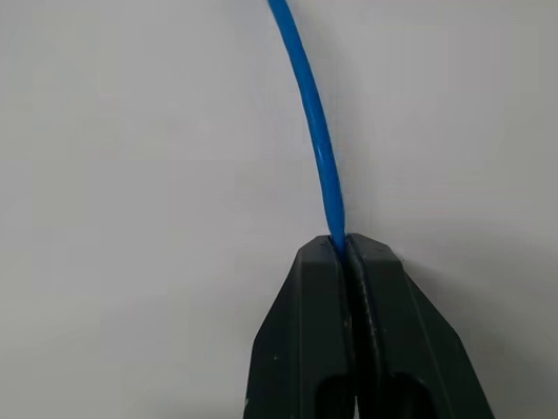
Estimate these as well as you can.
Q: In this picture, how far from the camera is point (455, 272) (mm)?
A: 93 mm
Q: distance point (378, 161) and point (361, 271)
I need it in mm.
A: 37 mm
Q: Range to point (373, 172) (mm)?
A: 102 mm
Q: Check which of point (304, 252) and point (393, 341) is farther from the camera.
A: Point (304, 252)
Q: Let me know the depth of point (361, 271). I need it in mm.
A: 75 mm
